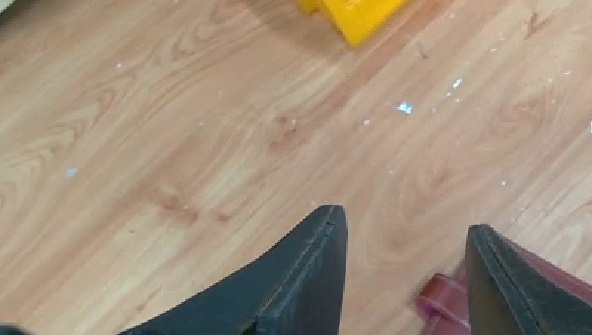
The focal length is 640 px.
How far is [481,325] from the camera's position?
0.381 ft

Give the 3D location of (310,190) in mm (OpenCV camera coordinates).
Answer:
(11, 15, 433)

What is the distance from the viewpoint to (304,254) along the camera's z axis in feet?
0.410

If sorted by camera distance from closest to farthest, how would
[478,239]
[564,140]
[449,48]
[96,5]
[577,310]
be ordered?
1. [577,310]
2. [478,239]
3. [564,140]
4. [449,48]
5. [96,5]

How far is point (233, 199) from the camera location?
1.440 feet

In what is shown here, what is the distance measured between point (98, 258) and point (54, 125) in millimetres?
102

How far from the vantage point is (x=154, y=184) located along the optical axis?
45.0 cm

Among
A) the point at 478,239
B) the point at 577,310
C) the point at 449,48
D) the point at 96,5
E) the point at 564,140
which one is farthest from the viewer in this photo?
the point at 96,5

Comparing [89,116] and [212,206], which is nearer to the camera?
[212,206]

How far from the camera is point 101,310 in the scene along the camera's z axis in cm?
43.0

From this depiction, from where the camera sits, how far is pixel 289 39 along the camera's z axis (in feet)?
1.537

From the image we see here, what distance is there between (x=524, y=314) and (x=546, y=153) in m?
0.357

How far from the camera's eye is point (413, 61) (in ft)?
1.476

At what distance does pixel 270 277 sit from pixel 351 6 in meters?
0.334

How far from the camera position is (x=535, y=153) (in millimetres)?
417

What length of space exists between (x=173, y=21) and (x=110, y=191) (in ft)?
0.434

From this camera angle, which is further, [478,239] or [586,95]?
[586,95]

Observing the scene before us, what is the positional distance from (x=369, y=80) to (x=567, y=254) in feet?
0.589

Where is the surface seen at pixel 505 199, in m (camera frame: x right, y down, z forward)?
(0.140, 0.021, 0.411)

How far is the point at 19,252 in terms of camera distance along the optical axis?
1.475 ft

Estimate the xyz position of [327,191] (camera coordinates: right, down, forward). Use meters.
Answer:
(0.023, 0.016, 0.431)

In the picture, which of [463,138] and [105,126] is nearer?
[463,138]

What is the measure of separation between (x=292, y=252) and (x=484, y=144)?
1.075 feet
